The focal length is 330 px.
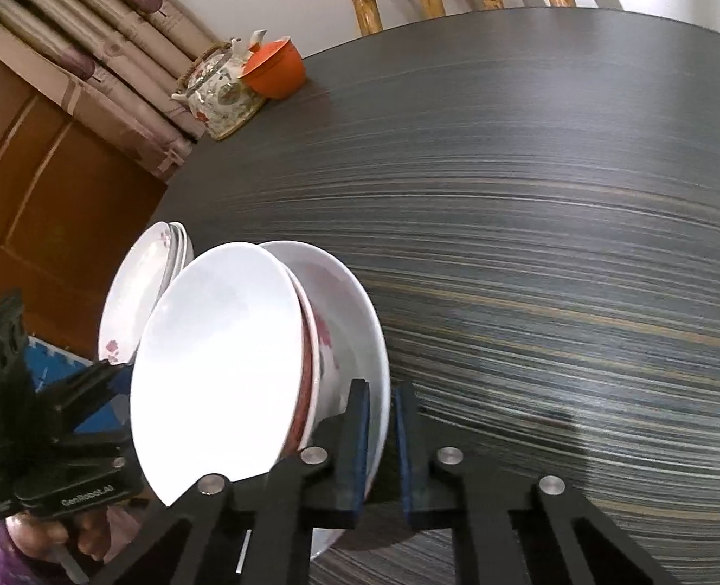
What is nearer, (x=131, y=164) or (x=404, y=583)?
(x=404, y=583)

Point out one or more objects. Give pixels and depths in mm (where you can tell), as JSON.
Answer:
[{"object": "wide white bowl", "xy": [365, 316]}, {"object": "door", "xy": [29, 154]}, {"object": "plates", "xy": [137, 289], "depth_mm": 333}]

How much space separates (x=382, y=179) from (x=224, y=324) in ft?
0.472

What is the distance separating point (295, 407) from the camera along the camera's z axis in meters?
0.097

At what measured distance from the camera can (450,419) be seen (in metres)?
0.139

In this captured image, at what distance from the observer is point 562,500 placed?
2.18 inches

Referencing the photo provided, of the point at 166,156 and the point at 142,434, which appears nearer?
the point at 142,434

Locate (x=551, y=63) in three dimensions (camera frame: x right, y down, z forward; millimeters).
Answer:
(155, -195, 196)

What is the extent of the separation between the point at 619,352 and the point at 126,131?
1.036 meters

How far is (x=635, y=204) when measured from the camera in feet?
0.419

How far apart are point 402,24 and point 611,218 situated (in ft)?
2.028

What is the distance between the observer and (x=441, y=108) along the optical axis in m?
0.230

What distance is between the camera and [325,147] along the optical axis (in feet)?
0.923

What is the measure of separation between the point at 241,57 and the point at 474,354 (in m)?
0.499

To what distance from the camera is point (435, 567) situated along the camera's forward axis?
0.360ft

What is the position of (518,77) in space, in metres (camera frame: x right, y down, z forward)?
(0.124, -0.175, 0.206)

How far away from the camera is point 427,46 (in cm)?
29.1

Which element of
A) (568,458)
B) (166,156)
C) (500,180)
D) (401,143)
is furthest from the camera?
(166,156)
